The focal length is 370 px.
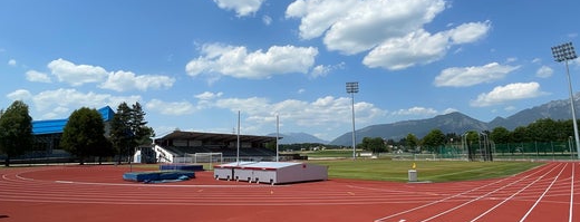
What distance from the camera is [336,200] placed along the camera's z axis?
18613mm

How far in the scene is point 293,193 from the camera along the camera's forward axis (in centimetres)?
2183

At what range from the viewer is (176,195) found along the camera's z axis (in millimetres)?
20194

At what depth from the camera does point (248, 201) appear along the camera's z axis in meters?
18.3

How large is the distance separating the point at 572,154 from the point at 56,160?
104 metres

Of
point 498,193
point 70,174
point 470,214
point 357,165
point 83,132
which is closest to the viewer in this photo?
point 470,214

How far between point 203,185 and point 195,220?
14080 mm

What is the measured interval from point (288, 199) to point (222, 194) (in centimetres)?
415

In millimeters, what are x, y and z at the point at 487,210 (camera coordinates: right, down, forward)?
(7851, 3939, 15143)

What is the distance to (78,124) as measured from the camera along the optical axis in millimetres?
69273

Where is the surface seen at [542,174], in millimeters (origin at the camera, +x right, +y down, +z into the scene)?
(23891, 6010, 36199)

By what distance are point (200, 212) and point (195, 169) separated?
101 feet

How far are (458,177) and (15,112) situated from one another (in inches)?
2748

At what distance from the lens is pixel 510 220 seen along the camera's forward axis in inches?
513

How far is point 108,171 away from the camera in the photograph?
45.5 m

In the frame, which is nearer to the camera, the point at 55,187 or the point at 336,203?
the point at 336,203

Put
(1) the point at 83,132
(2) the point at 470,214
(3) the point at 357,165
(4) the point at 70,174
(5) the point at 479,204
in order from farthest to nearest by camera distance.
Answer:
1. (1) the point at 83,132
2. (3) the point at 357,165
3. (4) the point at 70,174
4. (5) the point at 479,204
5. (2) the point at 470,214

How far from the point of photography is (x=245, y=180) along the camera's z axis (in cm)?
3037

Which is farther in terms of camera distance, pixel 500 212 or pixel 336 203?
pixel 336 203

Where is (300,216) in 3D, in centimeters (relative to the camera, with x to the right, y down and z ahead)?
(38, 387, 1375)

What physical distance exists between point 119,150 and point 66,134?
10.4 meters

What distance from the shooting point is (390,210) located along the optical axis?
1530cm

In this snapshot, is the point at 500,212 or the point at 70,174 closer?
the point at 500,212
